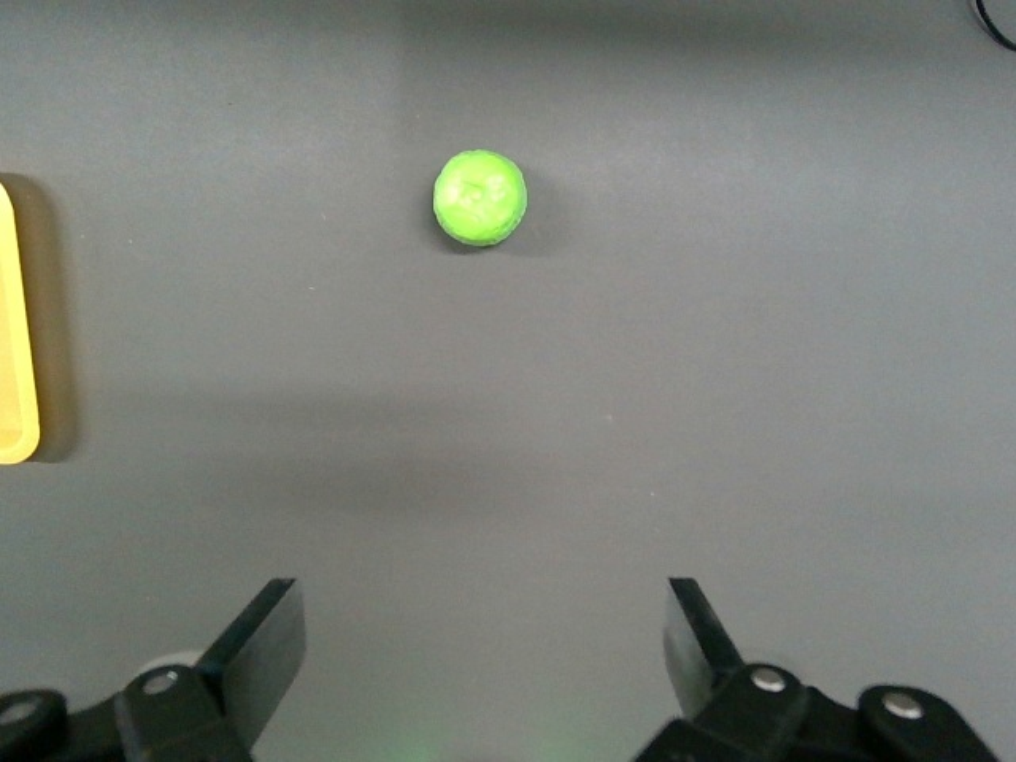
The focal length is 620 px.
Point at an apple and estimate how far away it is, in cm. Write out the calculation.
Position in the image: (478, 196)
Opposite edges: (459, 240), (501, 154)
Size in the image = √((501 − 459)² + (240 − 154)²) = 96 px
Actual size ≈ 7.1 cm
Distance from the camera = focal length × actual size / size in the image = 620 × 7.1 / 96 = 45.9 cm
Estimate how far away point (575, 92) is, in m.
0.50
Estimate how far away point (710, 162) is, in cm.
51.1
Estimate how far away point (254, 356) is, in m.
0.56
